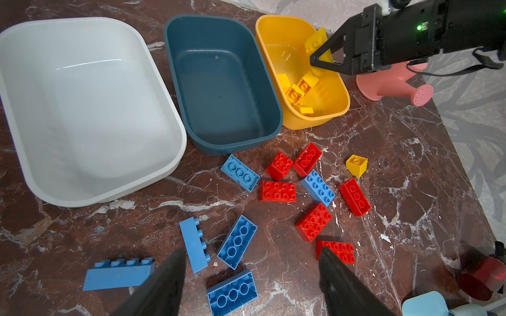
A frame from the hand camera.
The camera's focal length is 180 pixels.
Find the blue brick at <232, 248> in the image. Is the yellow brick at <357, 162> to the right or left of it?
right
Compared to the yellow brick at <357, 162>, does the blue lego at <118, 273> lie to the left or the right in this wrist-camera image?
left
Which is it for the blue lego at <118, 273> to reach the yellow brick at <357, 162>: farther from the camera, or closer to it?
farther
